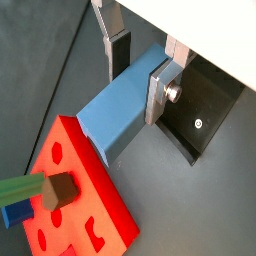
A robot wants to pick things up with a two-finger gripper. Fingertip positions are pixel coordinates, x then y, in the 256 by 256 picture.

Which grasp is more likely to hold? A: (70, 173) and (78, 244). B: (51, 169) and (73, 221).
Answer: B

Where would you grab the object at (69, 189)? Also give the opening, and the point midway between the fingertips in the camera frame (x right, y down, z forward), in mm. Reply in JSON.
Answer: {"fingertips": [[59, 165], [66, 213]], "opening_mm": 64, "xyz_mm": [-112, 81, 279]}

